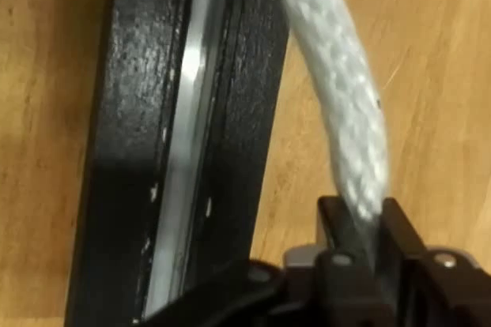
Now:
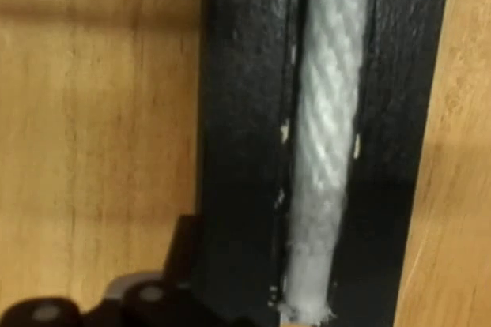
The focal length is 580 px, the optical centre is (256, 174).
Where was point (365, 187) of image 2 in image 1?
[213, 240]
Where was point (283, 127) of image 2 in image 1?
[152, 189]
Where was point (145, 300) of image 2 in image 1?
on the gripper
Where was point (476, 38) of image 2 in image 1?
[301, 132]
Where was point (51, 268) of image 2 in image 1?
out of view
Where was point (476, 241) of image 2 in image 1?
hidden
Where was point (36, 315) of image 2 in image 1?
on the gripper
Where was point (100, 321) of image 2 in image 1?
on the gripper
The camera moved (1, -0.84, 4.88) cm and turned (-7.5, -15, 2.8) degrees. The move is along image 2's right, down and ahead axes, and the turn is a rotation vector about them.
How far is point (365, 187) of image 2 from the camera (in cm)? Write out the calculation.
In image 1: (213, 240)
Lens distortion: small
With the camera's turn undone = (213, 240) rotated by (7.5, 15, -2.8) degrees = (368, 162)
Parallax in y = 162 - 187 = -25 px
Pixels from centre = 162 - 174 = -12 px
Depth = (focal length * move down - pixels from centre * move ahead) / parallax = (580 * (-0.84) - (-12) * 4.88) / (-25) = (-487.2 - (-58.56)) / (-25) = -428.64 / (-25) = 17.1 cm
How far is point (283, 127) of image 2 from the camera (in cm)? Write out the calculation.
In image 1: (152, 189)
Lens distortion: small
With the camera's turn undone = (152, 189) rotated by (7.5, 15, -2.8) degrees = (304, 114)
Parallax in x = 304 - 283 = 21 px
Pixels from centre = 304 - 256 = 48 px
Depth = (focal length * move right - pixels from centre * move ahead) / parallax = (580 * 1 - 48 * 4.88) / 21 = (580 - 234.24) / 21 = 345.76 / 21 = 16.5 cm
